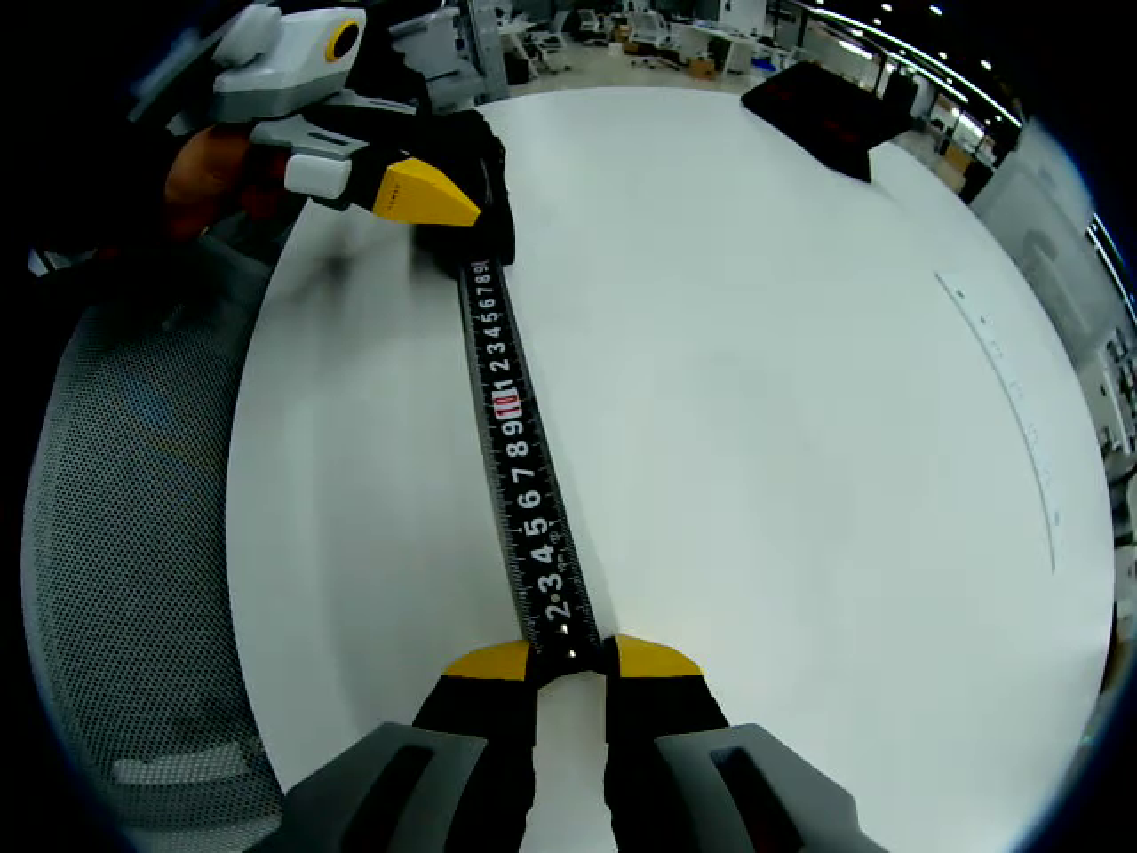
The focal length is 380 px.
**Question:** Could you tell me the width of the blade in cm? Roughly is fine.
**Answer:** 2

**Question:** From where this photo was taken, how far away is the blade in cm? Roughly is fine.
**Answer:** 12

